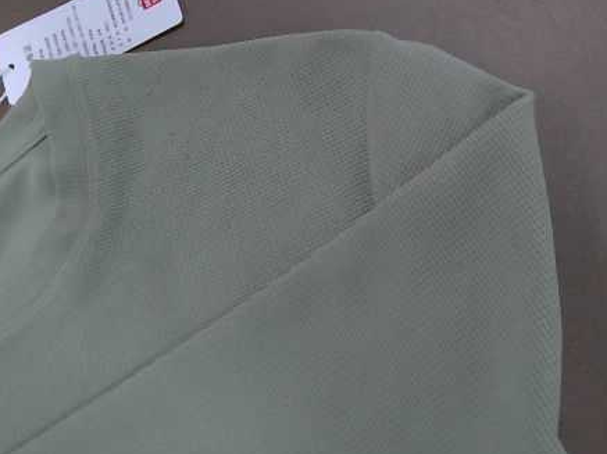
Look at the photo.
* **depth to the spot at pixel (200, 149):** 292 mm
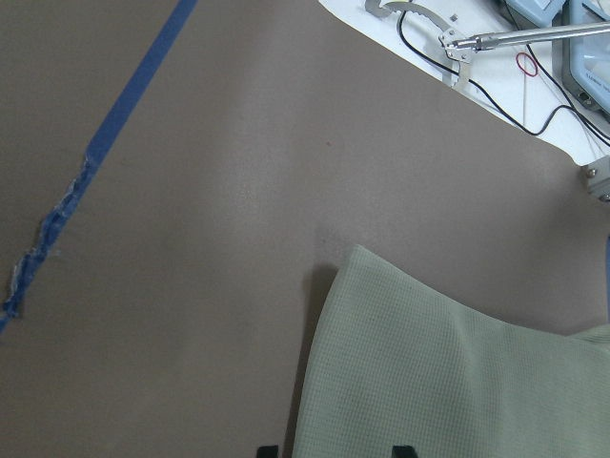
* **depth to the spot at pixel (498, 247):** 335 mm
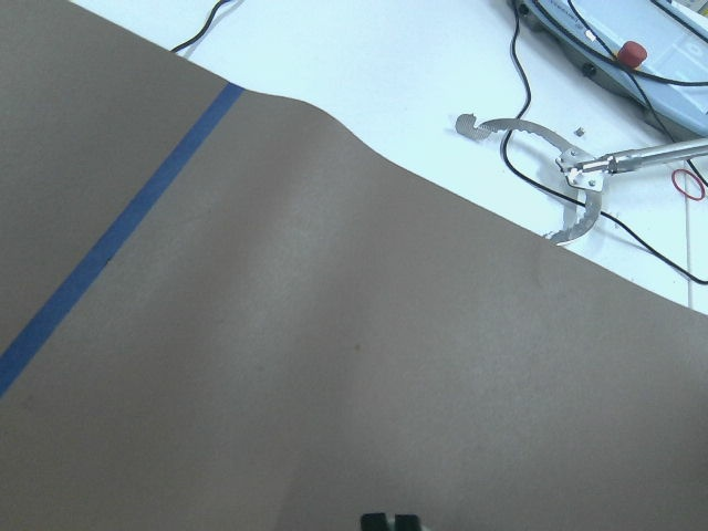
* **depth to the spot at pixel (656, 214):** 517 mm
